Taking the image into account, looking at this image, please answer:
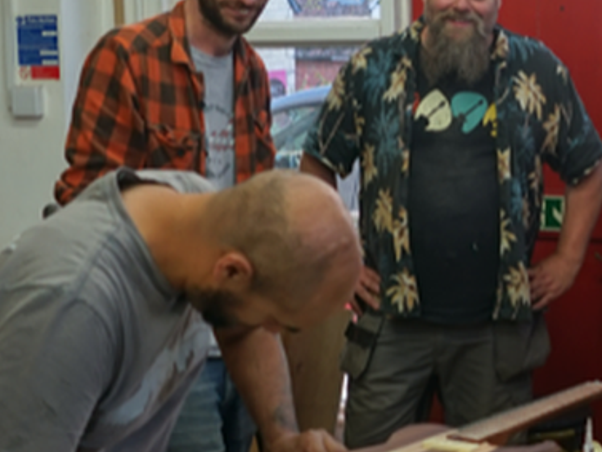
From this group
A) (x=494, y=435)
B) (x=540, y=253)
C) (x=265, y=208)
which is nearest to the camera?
(x=265, y=208)

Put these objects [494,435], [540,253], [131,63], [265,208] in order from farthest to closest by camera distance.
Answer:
1. [540,253]
2. [131,63]
3. [494,435]
4. [265,208]

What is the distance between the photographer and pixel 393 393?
139 inches

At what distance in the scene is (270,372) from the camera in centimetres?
235

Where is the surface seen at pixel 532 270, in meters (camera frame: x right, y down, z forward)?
(0.61, 0.12, 3.57)

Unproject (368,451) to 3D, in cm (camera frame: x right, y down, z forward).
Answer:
(12, 39, 237)

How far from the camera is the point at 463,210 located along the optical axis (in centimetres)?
349

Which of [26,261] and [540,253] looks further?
[540,253]

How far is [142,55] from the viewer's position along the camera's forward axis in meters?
3.17

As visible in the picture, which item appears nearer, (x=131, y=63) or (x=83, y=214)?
(x=83, y=214)

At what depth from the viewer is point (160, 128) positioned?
3172mm

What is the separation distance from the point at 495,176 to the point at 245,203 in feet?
5.93

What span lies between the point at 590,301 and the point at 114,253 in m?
2.88

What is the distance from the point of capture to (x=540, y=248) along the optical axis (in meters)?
4.42

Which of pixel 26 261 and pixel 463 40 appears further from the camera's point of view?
pixel 463 40

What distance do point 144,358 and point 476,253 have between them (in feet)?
5.70

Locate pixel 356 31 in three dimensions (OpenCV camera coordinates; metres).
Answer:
(0.19, -0.66, 4.69)

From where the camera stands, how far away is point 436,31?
11.4 ft

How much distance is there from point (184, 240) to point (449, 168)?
176cm

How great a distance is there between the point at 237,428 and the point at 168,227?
5.01 ft

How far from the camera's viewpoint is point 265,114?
342 centimetres

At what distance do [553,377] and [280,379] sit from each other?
90.7 inches

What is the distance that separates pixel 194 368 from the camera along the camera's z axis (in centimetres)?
209
